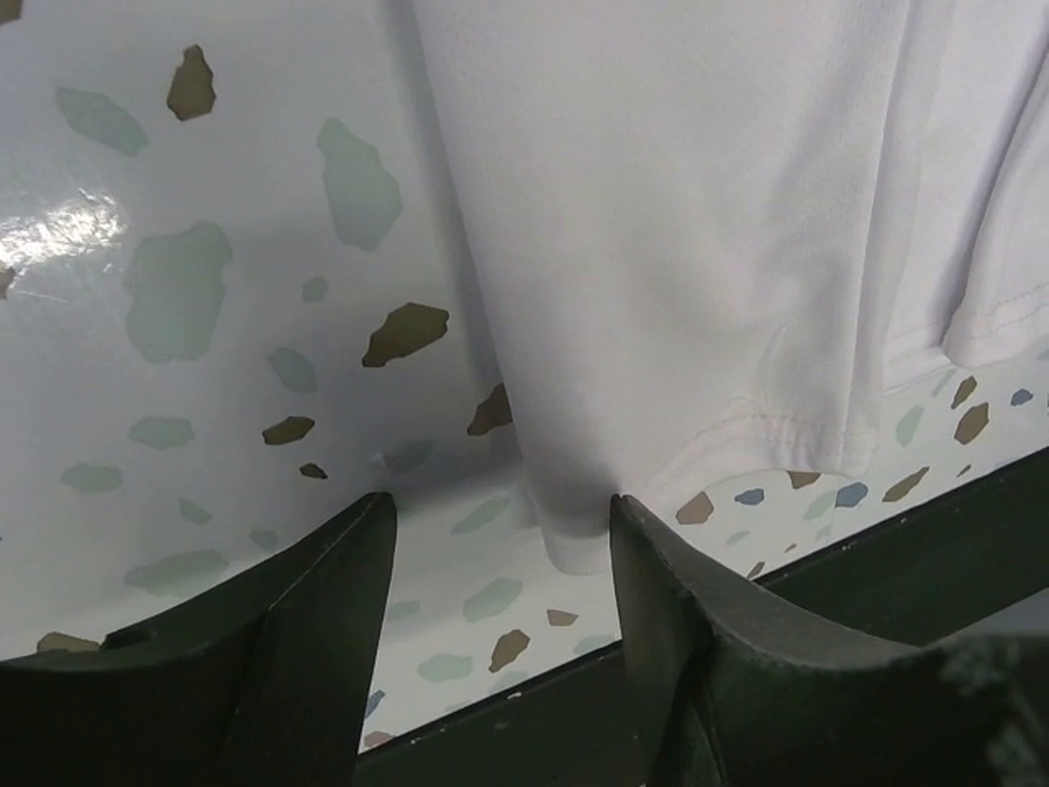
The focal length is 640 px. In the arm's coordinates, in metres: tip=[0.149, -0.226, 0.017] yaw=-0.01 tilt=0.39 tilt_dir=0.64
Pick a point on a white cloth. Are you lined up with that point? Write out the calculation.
White cloth: pixel (694, 179)
Spot straight below the gripper: (488, 476)
Offset right in the image ≈ 0.042 m
Offset up in the image ≈ 0.068 m
Image right, in the arm's axes = (cos(yaw), sin(yaw)) = (cos(-0.01), sin(-0.01)) = (1.000, -0.010)
Image up, in the arm's axes = (-sin(yaw), cos(yaw)) = (0.010, 1.000)
Move = offset right · image right + offset up · image up = 0.042 · (1.000, -0.010) + 0.068 · (0.010, 1.000) = (0.043, 0.068) m
Target = tip + move = (0.149, -0.226) + (0.043, 0.068) = (0.192, -0.158) m
Length of the move = √(0.043² + 0.068²) = 0.080 m
Lined up (within 0.02 m)? 0.080 ≥ 0.02, so no
